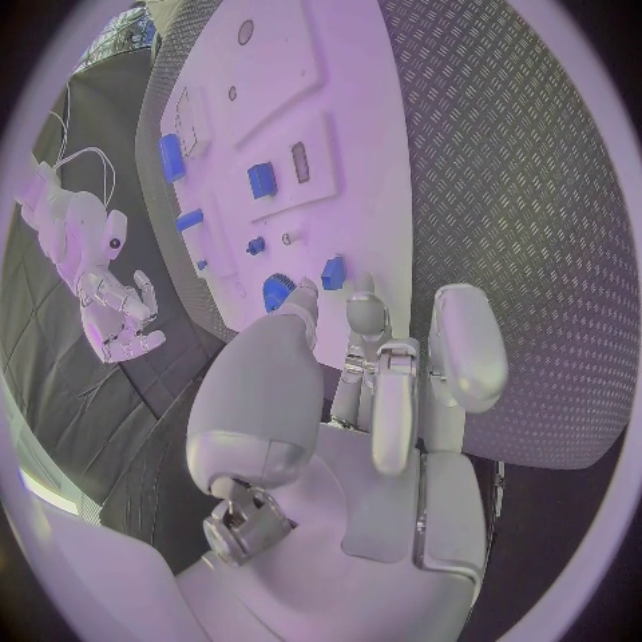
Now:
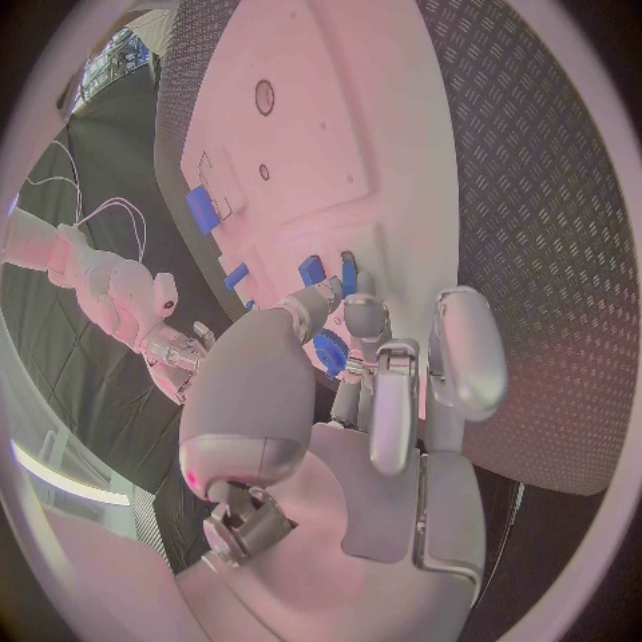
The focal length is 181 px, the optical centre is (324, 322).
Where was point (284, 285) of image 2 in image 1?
[235, 225]
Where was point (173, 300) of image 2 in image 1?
[120, 239]
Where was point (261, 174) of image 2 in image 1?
[229, 96]
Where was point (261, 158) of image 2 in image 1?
[232, 84]
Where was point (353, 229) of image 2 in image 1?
[304, 120]
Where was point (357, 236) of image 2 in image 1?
[307, 125]
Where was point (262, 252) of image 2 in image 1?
[219, 189]
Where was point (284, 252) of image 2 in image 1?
[239, 179]
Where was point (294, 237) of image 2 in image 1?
[250, 155]
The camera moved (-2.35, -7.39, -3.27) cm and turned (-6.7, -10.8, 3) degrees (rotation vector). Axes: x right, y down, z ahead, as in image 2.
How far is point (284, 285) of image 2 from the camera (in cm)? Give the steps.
Match in image 1: (235, 225)
Lens distortion: too large to triangulate
Depth by eye ≈ 23.0 cm
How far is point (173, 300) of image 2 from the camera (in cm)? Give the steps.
Match in image 1: (120, 239)
Lens distortion: too large to triangulate
Depth by eye ≈ 22.2 cm
